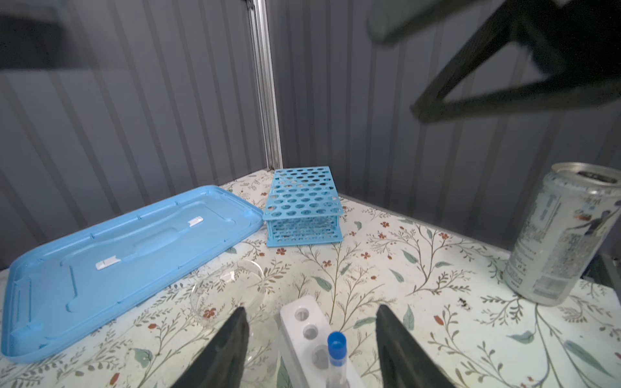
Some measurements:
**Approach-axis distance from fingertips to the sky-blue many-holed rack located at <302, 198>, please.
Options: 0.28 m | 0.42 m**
0.28 m

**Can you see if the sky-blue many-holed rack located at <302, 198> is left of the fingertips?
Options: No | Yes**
Yes

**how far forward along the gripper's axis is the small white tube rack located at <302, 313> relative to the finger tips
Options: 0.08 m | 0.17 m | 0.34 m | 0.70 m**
0.08 m

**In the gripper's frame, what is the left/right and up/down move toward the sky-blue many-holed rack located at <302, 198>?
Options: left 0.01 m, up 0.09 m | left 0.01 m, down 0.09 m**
left 0.01 m, down 0.09 m

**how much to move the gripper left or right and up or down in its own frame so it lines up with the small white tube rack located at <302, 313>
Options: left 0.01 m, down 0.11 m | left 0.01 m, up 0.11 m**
left 0.01 m, down 0.11 m

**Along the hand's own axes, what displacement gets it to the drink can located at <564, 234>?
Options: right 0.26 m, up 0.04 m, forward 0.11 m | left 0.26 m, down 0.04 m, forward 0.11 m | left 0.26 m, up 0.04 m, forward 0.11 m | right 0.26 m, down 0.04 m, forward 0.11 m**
right 0.26 m, down 0.04 m, forward 0.11 m

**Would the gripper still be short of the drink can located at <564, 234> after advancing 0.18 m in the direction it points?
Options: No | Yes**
No

